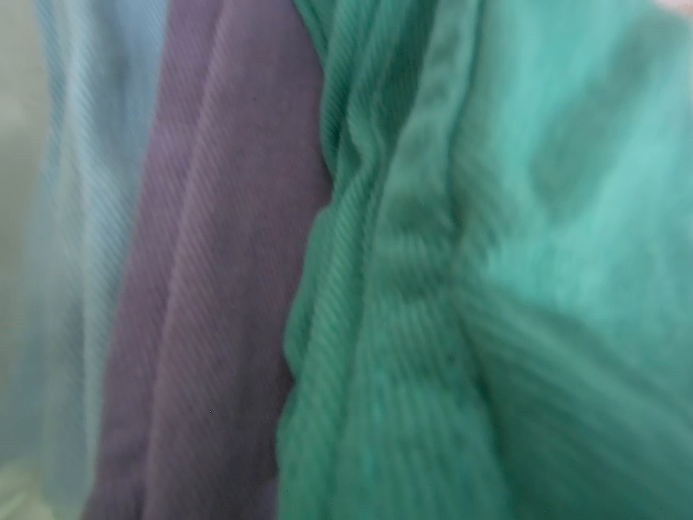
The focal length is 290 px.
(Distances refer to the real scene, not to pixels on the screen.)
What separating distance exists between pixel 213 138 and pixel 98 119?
2.6 centimetres

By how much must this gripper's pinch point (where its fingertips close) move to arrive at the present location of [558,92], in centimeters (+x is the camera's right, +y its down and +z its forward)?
(3.0, -7.6, -4.9)

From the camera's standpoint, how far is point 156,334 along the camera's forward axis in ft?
0.219

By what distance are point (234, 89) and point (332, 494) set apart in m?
0.081

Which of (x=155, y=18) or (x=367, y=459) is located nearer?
(x=367, y=459)

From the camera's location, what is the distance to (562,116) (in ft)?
0.155

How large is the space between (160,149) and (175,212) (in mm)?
14

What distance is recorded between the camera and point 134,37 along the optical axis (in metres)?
0.070

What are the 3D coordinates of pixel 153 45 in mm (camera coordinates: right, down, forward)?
(-46, -48, 72)

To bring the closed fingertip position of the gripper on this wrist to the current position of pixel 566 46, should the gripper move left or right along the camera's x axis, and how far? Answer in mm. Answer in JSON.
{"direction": "right", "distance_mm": 31}

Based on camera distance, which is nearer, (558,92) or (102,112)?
(558,92)

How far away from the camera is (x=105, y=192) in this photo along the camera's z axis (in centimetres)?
6.8

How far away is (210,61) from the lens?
2.76 inches

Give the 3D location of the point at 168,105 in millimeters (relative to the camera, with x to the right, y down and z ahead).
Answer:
(-41, -34, 70)

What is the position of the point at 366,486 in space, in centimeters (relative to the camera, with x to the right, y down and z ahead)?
(0.3, 3.4, 4.7)

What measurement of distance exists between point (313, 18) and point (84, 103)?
5.5 centimetres

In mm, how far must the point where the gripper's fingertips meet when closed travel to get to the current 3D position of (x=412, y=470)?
53

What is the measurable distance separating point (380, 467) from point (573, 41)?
0.074 m

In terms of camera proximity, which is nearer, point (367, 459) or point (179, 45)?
point (367, 459)

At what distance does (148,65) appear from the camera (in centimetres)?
7.2

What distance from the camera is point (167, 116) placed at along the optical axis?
7.0cm

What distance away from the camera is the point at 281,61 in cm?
7.2

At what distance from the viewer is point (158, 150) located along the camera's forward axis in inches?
2.71
